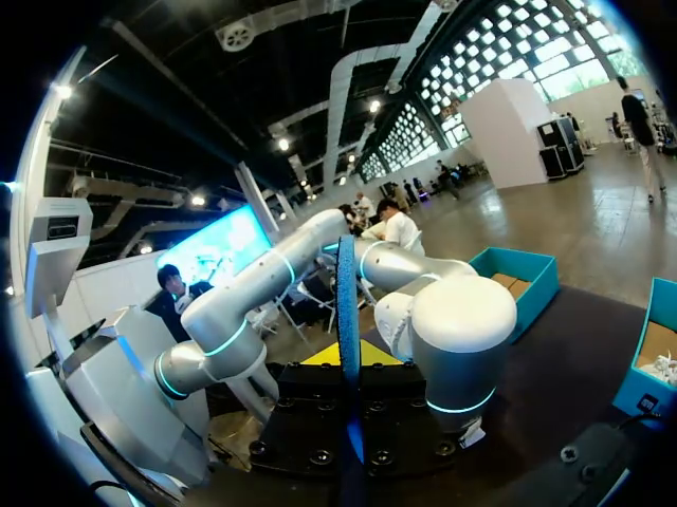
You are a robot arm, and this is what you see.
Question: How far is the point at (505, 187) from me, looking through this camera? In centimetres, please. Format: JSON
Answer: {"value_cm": 486}

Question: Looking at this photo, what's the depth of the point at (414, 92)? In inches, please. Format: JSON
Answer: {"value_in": 232}

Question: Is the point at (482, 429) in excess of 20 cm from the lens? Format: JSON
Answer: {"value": true}

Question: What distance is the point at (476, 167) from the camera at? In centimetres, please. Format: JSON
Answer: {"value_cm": 616}

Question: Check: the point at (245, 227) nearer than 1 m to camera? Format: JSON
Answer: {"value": false}

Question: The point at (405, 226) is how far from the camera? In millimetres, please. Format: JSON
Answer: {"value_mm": 2352}

